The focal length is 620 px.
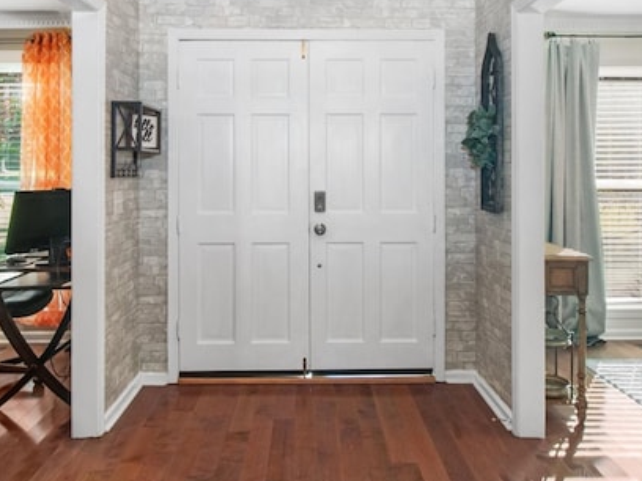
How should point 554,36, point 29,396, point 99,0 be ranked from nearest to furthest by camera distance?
point 99,0 → point 29,396 → point 554,36

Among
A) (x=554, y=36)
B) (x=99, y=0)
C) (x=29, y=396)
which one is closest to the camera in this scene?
(x=99, y=0)

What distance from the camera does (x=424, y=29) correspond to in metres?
3.89

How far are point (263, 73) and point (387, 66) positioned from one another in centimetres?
79

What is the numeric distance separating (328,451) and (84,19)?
96.0 inches

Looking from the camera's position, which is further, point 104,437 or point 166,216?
point 166,216

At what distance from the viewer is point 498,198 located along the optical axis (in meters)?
3.42

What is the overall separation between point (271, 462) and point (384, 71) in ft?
7.91

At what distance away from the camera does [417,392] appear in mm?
3832

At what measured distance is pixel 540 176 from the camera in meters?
3.10

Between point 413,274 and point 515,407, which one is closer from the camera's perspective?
point 515,407

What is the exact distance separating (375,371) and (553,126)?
241cm

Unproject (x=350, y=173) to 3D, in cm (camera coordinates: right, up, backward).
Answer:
(19, 43, -396)

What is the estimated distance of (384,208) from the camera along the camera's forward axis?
13.1ft

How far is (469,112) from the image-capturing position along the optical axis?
12.8 ft

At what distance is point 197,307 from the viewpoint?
13.1 ft

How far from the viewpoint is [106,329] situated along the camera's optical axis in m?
3.29

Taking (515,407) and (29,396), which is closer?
(515,407)

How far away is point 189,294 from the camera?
3990 mm

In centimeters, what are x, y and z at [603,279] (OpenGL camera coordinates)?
(225, -30, -493)

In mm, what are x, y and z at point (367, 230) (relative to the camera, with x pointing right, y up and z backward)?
(299, 68, -3984)

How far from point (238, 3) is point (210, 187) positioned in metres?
1.17

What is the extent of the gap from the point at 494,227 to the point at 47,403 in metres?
2.76
